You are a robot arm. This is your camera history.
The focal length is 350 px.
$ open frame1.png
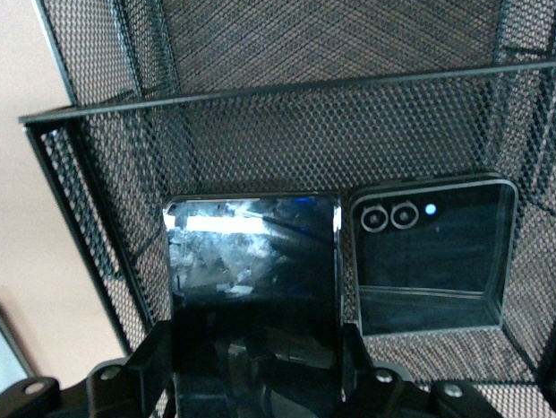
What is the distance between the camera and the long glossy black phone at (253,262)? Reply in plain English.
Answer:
The z-distance from the camera to the long glossy black phone at (253,262) is 5.6 inches.
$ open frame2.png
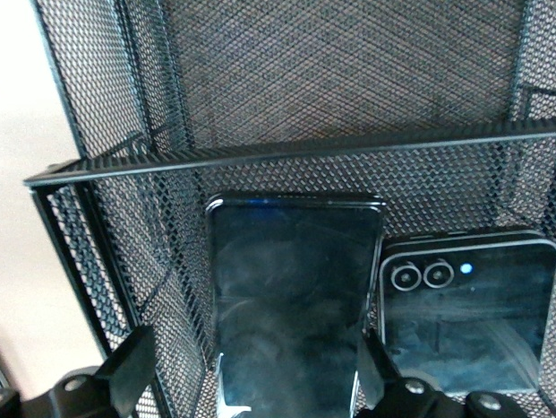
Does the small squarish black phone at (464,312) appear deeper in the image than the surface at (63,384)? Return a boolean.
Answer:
true
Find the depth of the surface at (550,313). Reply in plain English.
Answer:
The camera is separated from the surface at (550,313) by 5.7 inches.
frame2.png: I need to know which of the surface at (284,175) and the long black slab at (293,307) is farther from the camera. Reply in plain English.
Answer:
Looking at the surface at (284,175) and the long black slab at (293,307), the one further back is the surface at (284,175).
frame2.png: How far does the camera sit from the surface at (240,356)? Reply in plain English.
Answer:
The surface at (240,356) has a depth from the camera of 6.4 inches.
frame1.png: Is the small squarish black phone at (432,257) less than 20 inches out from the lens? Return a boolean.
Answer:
true
